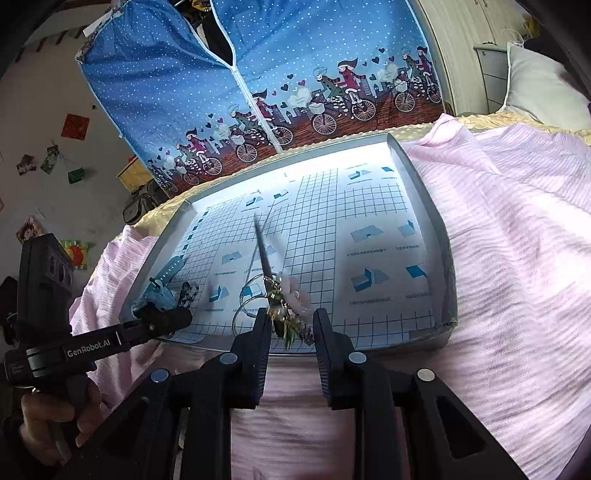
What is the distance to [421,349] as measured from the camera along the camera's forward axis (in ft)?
0.34

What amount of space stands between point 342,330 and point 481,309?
0.10 m

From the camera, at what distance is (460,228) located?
148mm

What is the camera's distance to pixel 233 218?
308mm

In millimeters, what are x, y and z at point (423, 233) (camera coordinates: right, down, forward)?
(102, -7, 162)

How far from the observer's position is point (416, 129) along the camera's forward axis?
33.8cm

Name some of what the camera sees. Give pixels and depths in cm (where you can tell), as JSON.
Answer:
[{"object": "tray", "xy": [413, 183], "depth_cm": 18.0}, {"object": "pink bedspread", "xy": [499, 258]}, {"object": "hairpin", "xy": [282, 303], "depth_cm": 12.7}]

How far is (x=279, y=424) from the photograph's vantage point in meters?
0.10

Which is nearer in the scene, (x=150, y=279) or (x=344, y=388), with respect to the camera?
(x=344, y=388)

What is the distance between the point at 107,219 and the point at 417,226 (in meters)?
2.48

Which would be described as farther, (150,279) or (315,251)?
(150,279)

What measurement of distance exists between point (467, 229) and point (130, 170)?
1800mm

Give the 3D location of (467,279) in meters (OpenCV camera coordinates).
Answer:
(0.116, 0.024, 0.120)

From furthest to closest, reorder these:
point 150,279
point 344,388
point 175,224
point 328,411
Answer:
point 175,224 > point 150,279 > point 328,411 > point 344,388

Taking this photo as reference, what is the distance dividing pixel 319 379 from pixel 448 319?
83mm

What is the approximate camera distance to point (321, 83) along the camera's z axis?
71.3 centimetres

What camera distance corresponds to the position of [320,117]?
815 mm

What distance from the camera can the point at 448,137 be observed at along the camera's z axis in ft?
0.64
